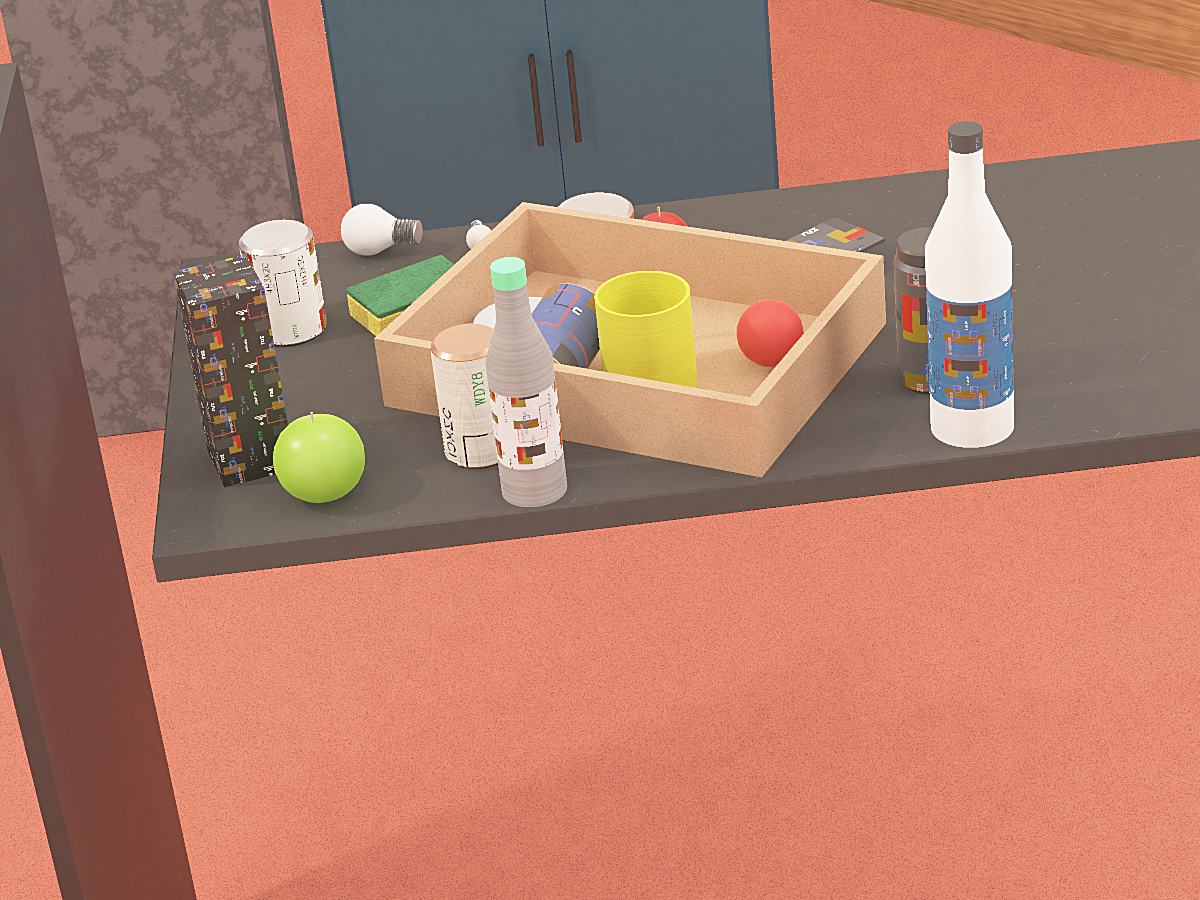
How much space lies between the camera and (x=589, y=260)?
2.865 metres

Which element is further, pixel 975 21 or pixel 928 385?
pixel 975 21

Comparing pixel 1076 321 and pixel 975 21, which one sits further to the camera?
pixel 975 21

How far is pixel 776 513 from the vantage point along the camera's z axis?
4.180 metres

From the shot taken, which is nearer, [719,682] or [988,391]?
[988,391]

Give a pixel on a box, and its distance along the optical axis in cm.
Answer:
[233,366], 253.9 cm

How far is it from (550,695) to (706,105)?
1.093 meters

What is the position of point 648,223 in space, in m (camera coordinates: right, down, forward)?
(0.049, -0.228, 2.815)

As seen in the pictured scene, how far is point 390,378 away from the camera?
267.7cm

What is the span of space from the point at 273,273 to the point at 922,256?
25.90 inches

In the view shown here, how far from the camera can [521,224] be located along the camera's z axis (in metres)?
2.862

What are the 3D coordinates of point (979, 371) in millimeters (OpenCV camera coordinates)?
(340, -70, 2497)

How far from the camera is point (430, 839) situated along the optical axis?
11.799 ft

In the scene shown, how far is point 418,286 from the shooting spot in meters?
2.836

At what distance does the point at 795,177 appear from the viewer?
5.141m

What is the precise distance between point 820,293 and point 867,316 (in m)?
0.071

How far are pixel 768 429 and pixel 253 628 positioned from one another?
1.678m

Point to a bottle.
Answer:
(523,395)

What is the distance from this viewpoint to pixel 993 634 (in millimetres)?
3868
